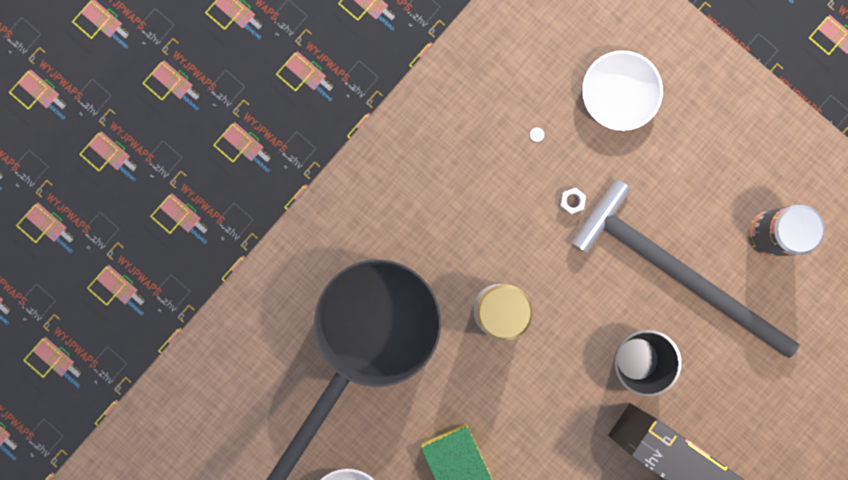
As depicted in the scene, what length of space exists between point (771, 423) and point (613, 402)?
0.740 feet

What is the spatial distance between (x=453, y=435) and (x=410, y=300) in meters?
0.198

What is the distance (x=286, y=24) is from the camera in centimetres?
222.0

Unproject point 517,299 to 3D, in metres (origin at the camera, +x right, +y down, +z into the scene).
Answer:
(0.123, 0.078, 1.395)

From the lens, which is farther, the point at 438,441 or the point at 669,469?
the point at 438,441

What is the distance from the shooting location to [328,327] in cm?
149.9

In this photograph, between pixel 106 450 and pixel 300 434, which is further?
pixel 106 450

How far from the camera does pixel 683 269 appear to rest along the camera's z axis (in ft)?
4.859

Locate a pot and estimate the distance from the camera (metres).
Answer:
(368, 337), 1.499 metres

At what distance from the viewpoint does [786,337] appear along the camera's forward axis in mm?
1480

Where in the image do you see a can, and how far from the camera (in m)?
(503, 311), 1.394 m

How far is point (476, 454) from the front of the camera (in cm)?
146.4

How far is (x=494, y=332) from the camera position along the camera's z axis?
139.3 centimetres

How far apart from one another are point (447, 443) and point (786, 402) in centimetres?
48.5

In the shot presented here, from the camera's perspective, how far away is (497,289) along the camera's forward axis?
4.577 ft

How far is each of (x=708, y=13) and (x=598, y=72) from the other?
2.732 feet

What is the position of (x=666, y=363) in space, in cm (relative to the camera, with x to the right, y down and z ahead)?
(33.6, 17.1, 146.4)

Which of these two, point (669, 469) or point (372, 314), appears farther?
point (372, 314)

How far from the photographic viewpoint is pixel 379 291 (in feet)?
4.924
